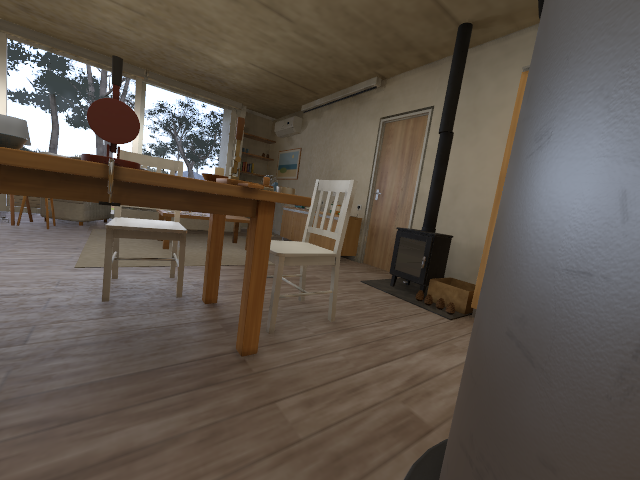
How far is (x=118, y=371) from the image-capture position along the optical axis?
3.428 feet

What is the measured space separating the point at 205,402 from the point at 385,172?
3419 millimetres

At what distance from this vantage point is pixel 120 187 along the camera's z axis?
2.934 feet

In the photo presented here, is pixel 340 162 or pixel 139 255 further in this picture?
pixel 340 162

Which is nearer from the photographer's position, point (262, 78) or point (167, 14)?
point (167, 14)

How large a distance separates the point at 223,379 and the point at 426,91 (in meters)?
3.54

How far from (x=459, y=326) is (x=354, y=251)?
2083mm

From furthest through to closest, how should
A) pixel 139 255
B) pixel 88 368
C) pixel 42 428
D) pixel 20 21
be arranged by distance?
1. pixel 20 21
2. pixel 139 255
3. pixel 88 368
4. pixel 42 428

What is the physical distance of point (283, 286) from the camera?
237.9 cm

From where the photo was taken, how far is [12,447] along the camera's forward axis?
0.71m

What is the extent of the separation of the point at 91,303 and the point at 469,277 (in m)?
3.05

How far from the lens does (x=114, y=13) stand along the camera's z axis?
311.0 cm

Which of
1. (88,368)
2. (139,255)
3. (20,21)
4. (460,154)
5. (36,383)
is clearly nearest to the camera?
(36,383)

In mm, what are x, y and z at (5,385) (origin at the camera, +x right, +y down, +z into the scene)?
(-1040, 481, 904)

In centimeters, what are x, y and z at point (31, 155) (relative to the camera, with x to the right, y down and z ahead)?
(-69.9, -20.5, 66.2)

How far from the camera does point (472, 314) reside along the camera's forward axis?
228.0 cm

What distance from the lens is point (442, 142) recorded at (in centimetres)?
264.1

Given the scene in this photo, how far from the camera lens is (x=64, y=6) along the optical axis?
10.215 ft

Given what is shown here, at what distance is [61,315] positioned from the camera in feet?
4.55

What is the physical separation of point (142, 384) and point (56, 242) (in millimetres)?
2714

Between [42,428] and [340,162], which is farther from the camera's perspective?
[340,162]

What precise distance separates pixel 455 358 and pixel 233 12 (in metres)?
3.65

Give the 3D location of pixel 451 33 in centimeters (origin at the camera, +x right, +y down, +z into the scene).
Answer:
(127.7, -200.5, 265.3)
